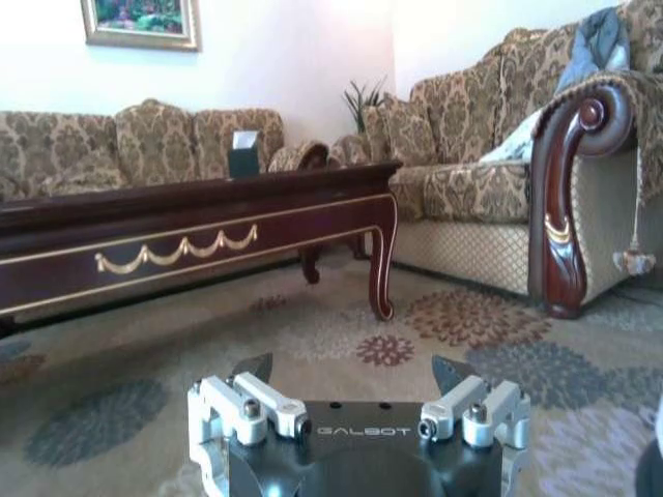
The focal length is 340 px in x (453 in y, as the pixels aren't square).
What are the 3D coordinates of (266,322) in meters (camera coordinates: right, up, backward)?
(-0.321, -0.246, -1.568)

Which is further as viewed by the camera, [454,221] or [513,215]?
[454,221]

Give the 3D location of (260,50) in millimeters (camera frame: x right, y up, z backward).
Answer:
(-708, 1423, -3165)

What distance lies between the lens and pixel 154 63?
107.60 inches

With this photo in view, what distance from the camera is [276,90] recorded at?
3.26m

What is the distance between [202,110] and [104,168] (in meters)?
0.84

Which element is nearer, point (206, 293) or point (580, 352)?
point (580, 352)

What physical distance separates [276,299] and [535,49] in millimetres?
1800

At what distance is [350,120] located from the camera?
368.7cm

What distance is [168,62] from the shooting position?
2.78 m

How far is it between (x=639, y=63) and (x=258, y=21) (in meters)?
2.83

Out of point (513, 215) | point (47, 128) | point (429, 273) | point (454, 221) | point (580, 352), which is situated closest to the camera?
point (580, 352)

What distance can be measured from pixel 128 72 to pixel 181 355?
214.0 cm

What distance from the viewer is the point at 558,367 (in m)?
1.02

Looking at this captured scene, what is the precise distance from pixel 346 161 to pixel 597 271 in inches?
59.32

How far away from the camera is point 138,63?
267.5cm

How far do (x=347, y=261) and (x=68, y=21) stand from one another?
2412 millimetres

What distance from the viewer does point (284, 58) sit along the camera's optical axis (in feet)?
10.78

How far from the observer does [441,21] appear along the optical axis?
11.035 ft

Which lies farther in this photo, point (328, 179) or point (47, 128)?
point (47, 128)

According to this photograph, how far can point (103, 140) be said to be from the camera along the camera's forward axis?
2350 millimetres

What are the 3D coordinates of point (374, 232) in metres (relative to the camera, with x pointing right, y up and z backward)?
(0.160, 0.060, -1.394)

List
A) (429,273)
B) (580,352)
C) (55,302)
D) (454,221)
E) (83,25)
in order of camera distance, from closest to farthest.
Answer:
1. (55,302)
2. (580,352)
3. (454,221)
4. (429,273)
5. (83,25)
